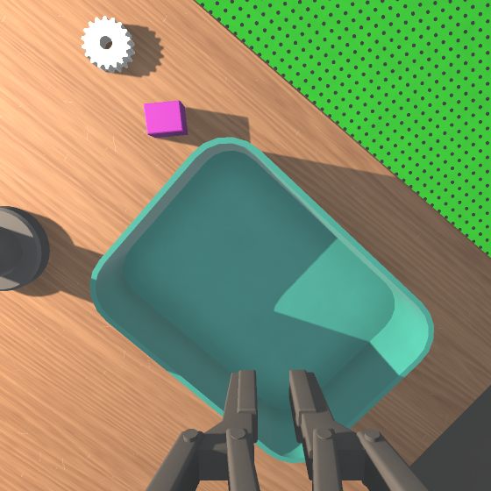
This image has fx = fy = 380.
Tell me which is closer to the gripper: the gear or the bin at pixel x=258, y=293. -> The bin.
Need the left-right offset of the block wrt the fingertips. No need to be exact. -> Left: 0.09 metres.
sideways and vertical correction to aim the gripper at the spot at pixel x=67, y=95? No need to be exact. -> Left: 0.20 metres / up: 0.16 metres.
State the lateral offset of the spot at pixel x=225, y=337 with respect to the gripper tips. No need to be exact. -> Left: 0.04 metres.
